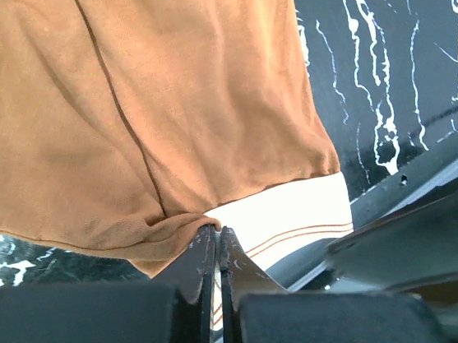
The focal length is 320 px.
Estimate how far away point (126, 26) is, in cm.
12.2
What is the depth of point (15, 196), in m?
0.12
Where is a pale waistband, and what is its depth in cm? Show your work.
Location: (289, 217)
Edges: (272, 188), (294, 250)
Size in pixels = sqrt((294 - 272)^2 + (250 - 188)^2) = 66 px
Real size: about 3.6 cm
Depth = focal length * real size / size in pixels = 320 * 3.6 / 66 = 17.5 cm
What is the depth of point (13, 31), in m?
0.11
